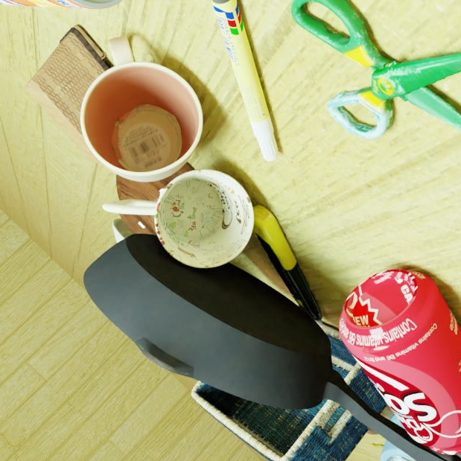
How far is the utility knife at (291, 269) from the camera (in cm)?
65.1
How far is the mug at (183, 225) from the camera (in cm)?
59.6
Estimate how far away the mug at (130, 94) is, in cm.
53.1
